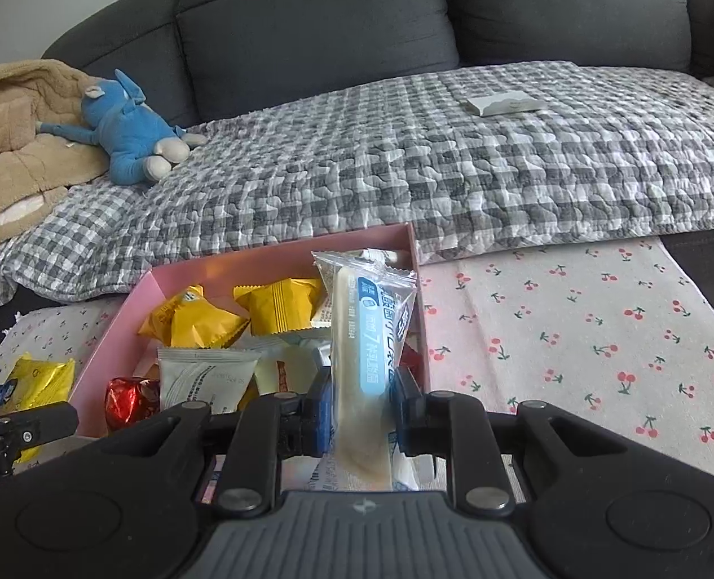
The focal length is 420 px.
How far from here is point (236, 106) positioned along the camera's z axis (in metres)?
0.764

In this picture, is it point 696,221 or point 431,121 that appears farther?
point 431,121

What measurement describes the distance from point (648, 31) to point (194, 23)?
960 mm

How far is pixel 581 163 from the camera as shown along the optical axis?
328mm

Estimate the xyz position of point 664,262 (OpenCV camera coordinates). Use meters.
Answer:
(0.262, -0.021, 0.288)

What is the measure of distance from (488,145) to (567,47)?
20.41 inches

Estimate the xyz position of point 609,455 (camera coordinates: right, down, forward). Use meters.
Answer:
(0.045, 0.030, 0.061)

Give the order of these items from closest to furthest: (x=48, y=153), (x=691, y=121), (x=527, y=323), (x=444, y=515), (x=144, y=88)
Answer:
(x=444, y=515) → (x=527, y=323) → (x=691, y=121) → (x=48, y=153) → (x=144, y=88)

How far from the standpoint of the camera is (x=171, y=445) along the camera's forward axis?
7.1cm

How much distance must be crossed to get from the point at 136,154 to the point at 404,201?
53.4cm

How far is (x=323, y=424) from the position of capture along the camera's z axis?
9.8 cm

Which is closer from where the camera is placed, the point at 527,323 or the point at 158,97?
the point at 527,323

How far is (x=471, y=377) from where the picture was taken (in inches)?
9.92

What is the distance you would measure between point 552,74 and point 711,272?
0.422 metres

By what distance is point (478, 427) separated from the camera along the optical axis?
80 mm

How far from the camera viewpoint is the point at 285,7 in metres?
0.686

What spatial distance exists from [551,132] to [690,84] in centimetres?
48.6

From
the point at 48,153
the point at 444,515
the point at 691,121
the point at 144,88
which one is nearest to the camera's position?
the point at 444,515

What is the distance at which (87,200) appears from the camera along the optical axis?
1.865 ft

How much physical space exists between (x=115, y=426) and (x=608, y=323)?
1.086 feet

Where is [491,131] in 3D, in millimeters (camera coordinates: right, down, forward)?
(129, -152, 370)

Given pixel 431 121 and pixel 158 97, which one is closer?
pixel 431 121

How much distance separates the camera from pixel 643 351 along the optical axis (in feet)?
0.750
